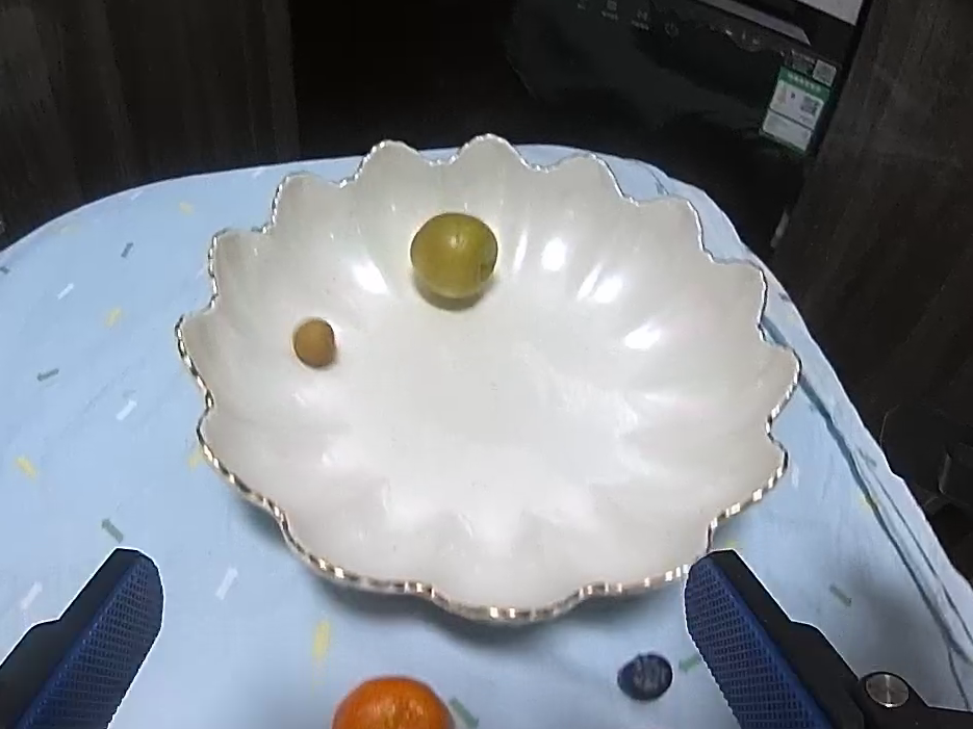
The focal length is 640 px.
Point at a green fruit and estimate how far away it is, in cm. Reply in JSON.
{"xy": [454, 256], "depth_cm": 34.0}
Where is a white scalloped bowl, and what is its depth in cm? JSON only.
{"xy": [494, 499], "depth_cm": 28.5}
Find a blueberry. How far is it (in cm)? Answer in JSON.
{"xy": [645, 674], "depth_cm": 22.7}
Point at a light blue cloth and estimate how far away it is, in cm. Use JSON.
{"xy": [67, 415], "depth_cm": 30.9}
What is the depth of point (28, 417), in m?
0.306
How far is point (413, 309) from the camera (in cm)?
36.3
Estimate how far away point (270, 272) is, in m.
0.327
